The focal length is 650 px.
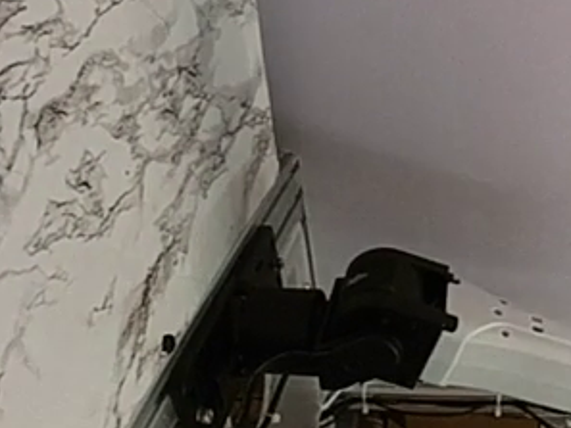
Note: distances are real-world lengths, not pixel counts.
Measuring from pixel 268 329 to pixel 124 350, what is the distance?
0.398 ft

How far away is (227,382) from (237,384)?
24 mm

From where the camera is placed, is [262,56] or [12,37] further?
[262,56]

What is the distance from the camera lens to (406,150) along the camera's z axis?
598 mm

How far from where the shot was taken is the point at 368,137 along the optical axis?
0.601m

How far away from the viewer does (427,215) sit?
0.627 metres

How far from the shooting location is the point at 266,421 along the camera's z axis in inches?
20.02

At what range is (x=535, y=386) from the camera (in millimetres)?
388

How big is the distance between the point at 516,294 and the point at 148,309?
16.83 inches

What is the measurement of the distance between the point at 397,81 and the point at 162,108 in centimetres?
26.5

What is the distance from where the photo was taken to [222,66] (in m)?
0.459

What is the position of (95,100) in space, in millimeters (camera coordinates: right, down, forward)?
(-93, -54, 304)

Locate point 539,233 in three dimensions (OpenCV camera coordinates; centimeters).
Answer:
(24.9, 2.0, 60.5)

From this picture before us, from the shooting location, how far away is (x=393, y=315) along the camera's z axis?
1.250 feet

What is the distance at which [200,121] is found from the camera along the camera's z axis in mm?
425

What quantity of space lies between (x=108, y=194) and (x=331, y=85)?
1.032 feet

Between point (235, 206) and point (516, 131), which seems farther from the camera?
point (516, 131)

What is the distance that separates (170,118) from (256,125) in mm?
156

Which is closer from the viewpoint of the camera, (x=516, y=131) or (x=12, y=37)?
(x=12, y=37)

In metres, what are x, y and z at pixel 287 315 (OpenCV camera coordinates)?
(0.001, 0.067, 0.426)

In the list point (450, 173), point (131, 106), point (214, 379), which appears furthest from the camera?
point (450, 173)

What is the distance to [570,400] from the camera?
386mm

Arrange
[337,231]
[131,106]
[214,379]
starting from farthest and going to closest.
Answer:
[337,231] > [214,379] > [131,106]
